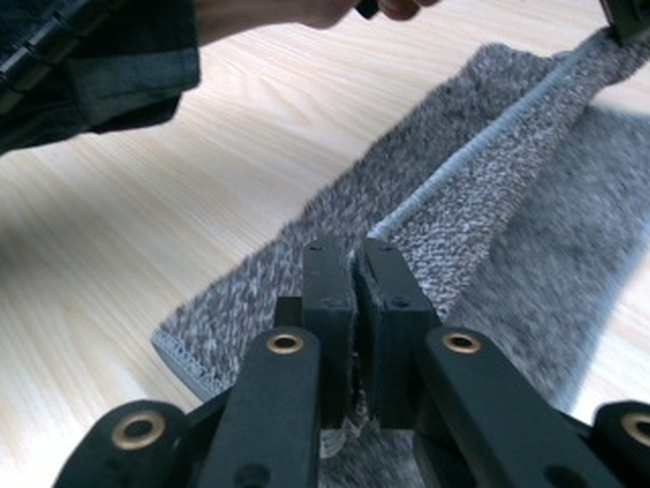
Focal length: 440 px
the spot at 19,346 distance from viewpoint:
17.5cm
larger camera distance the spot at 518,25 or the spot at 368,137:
The spot at 518,25
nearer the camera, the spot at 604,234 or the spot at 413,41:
The spot at 604,234
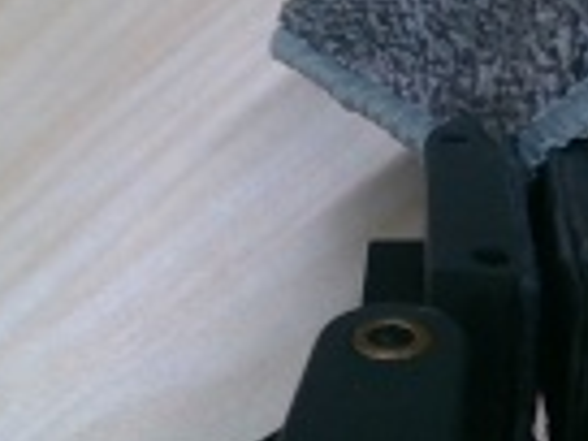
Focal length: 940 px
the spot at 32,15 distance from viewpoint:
22.0cm
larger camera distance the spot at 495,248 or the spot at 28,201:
The spot at 28,201
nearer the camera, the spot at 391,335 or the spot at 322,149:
The spot at 391,335
